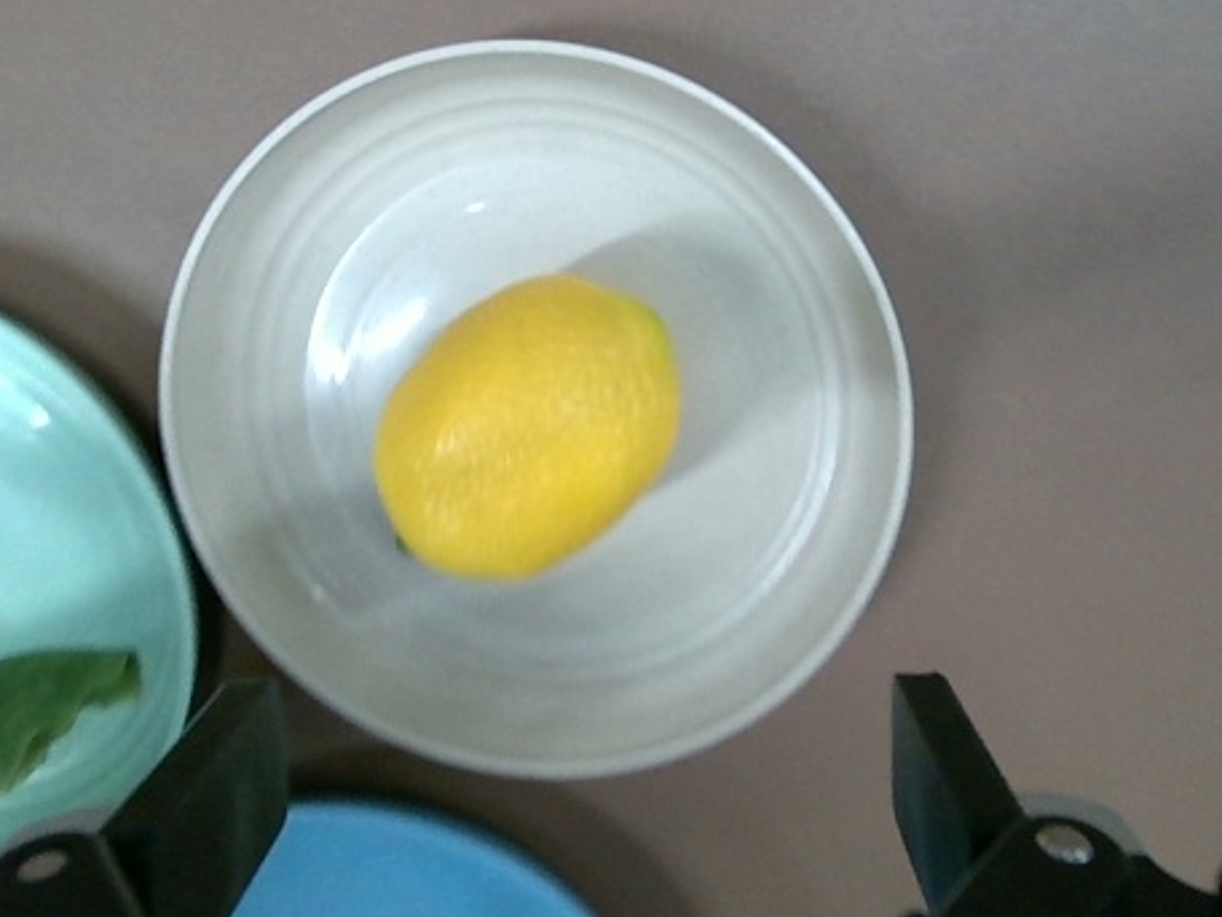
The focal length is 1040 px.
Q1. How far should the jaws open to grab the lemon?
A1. I'd say 7.9 cm.

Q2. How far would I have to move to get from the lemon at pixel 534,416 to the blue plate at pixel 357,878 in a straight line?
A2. Roughly 18.2 cm in a straight line.

